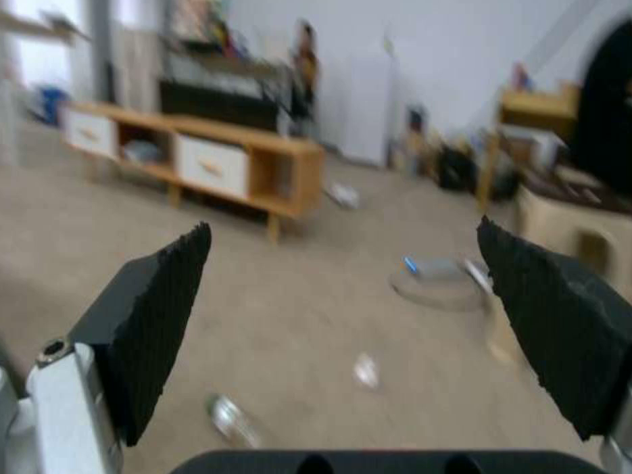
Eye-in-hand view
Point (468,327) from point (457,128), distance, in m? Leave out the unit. 3.21
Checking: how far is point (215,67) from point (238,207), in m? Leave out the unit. 1.57
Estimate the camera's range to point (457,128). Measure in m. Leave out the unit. 3.99
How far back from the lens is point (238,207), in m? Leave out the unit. 2.13
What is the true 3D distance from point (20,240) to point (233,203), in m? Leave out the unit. 1.06
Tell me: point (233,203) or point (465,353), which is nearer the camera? point (465,353)
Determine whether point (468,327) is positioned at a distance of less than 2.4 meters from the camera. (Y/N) Y.
